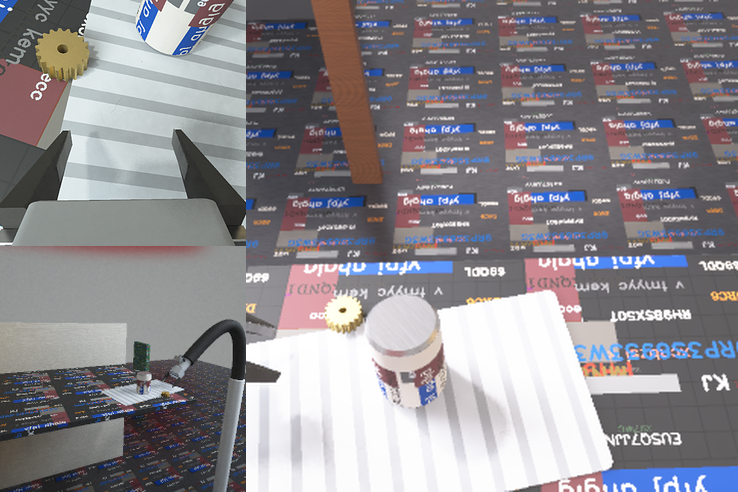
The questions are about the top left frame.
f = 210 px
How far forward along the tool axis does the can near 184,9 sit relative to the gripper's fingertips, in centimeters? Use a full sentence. Only counting the approach direction, the can near 184,9 is forward of the fingertip plane by 6.8 centimeters.
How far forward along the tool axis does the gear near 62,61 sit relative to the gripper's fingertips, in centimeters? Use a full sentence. Only counting the approach direction, the gear near 62,61 is forward of the fingertip plane by 5.6 centimeters.
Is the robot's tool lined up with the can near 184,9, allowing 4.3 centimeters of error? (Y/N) N
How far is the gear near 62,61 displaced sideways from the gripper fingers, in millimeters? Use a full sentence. Measured left/right from the fingertips, the gear near 62,61 sits 48 millimeters left.
